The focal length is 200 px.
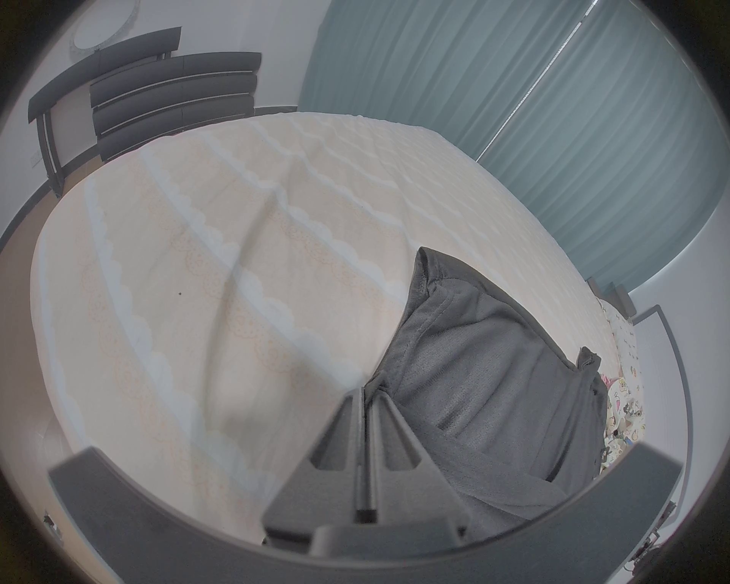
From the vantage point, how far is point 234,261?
0.120 meters

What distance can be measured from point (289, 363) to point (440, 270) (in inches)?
6.07

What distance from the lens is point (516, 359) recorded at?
0.167m

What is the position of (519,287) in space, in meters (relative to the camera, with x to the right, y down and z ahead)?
(0.253, -0.008, 0.268)

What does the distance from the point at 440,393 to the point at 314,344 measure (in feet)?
0.303

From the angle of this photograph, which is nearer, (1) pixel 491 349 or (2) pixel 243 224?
(2) pixel 243 224

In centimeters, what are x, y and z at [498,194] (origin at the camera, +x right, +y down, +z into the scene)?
(50.9, -37.1, 60.9)

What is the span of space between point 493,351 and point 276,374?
180 millimetres

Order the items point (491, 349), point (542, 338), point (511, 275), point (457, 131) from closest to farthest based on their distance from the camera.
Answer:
point (491, 349), point (542, 338), point (511, 275), point (457, 131)

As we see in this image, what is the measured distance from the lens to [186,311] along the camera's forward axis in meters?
0.092

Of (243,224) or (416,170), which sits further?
(416,170)

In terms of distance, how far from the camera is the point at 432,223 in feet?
0.814

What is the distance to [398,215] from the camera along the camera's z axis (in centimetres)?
22.5

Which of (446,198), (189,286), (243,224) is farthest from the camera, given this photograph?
(446,198)

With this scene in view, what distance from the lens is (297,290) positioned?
130 mm

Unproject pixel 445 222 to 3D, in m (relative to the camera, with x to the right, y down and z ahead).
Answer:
(0.117, -0.100, 0.264)

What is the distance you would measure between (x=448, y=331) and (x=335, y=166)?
0.248 metres

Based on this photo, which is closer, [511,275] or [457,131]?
[511,275]

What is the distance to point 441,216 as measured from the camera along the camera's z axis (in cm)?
27.0

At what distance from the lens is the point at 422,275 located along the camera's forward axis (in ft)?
0.586

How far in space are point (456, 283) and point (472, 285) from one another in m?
0.024

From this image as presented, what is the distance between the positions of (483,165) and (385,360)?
1501 mm

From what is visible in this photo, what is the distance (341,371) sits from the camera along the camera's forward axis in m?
0.114
